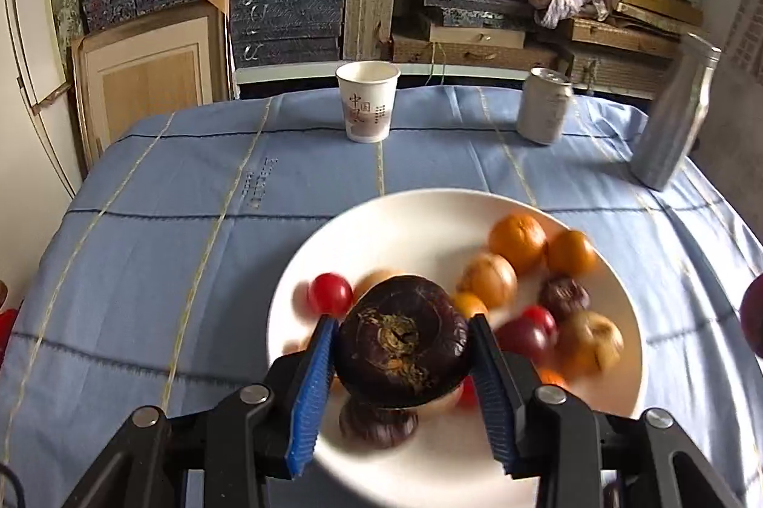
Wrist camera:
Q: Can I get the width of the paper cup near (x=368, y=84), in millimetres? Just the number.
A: 59
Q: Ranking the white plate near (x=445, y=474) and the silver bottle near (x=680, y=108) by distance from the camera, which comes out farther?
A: silver bottle
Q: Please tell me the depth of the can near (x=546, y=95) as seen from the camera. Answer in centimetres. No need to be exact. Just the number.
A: 41
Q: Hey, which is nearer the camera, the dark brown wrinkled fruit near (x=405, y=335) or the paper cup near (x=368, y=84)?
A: dark brown wrinkled fruit
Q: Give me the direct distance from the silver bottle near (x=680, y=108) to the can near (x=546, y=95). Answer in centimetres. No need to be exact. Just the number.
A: 18
